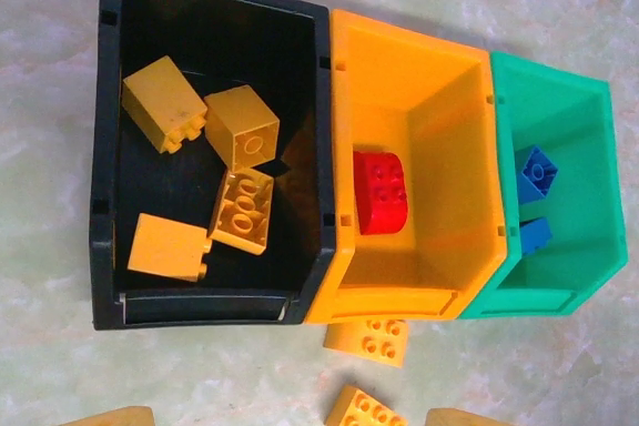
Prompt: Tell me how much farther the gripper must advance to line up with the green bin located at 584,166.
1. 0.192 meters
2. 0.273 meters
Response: 2

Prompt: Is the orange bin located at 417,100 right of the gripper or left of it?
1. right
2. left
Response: 1

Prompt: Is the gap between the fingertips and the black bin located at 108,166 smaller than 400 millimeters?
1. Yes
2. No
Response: 1

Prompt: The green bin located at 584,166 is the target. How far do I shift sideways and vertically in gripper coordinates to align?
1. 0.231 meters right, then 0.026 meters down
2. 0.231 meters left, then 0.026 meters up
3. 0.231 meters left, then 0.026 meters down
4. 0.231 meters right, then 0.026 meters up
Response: 1

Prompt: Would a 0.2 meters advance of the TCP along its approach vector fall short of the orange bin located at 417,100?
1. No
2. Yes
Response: 2

